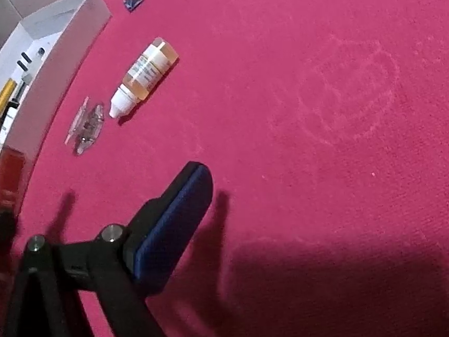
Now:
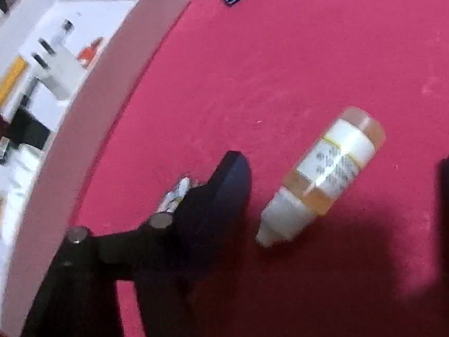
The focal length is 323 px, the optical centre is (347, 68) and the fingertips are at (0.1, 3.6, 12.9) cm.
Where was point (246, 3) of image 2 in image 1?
[140, 10]
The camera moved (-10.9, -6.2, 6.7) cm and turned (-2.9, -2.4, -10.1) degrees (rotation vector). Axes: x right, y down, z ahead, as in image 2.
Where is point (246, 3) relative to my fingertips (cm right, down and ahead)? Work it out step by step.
Match in image 1: (140, 10)
Lens distortion: too large to triangulate
Depth ≈ 19.7 cm
Right of the camera ≈ -6.5 cm
Down from the camera ≈ -4.2 cm
From the fingertips = (right, down, depth) − fingertips = (-6.5, -4.2, 19.7) − (0.1, 3.6, 12.9) = (-6.6, -7.8, 6.8) cm
Between the fingers? no
